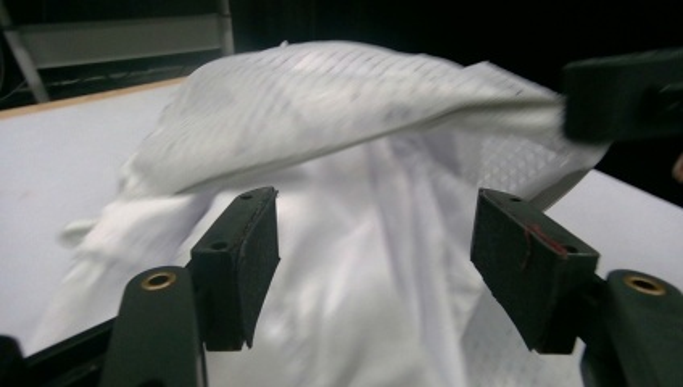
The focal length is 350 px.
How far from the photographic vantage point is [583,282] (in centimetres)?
6.6

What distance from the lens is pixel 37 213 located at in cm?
23.6

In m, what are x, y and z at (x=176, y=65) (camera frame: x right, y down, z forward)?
(-0.727, -0.565, 1.529)

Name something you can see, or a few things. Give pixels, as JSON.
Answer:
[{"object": "draped cloth", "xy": [339, 105]}]

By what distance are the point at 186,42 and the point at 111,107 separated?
1.343 metres

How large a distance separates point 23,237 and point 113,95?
0.200 m

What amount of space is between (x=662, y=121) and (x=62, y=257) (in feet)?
0.966

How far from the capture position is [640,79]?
0.100 meters

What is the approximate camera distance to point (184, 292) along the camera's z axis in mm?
60

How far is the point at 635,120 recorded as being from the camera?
10.3 cm

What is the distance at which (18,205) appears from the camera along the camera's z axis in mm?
240

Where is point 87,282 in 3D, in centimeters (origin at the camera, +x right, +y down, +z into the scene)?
(-14.3, 5.0, 19.5)

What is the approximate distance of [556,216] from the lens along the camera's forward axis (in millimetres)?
293

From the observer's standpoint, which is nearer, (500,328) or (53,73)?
(500,328)

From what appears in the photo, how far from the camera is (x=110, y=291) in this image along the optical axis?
196mm

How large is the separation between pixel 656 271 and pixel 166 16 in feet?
5.461

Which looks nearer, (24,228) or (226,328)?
(226,328)

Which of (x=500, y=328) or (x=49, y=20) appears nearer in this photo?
(x=500, y=328)
